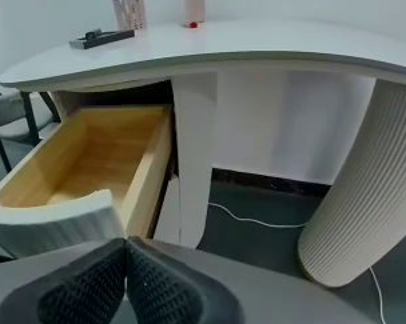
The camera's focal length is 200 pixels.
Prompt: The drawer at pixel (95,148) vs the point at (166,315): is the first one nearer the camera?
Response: nope

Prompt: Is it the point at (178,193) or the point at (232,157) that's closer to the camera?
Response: point at (178,193)

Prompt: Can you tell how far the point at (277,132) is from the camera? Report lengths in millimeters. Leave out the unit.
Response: 912

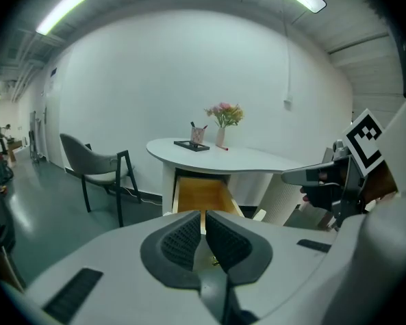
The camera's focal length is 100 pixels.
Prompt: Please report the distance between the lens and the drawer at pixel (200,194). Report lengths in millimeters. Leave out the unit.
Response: 532

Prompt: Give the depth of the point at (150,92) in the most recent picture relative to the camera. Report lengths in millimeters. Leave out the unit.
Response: 779

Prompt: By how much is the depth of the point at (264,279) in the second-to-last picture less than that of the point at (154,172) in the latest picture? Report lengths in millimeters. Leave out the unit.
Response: 950

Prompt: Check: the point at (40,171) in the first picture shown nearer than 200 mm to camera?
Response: nope

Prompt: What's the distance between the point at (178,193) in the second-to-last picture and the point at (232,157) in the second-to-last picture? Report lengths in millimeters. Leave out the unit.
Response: 579

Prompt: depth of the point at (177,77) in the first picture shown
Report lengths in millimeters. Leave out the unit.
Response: 309

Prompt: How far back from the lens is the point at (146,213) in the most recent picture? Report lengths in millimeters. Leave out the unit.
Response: 959

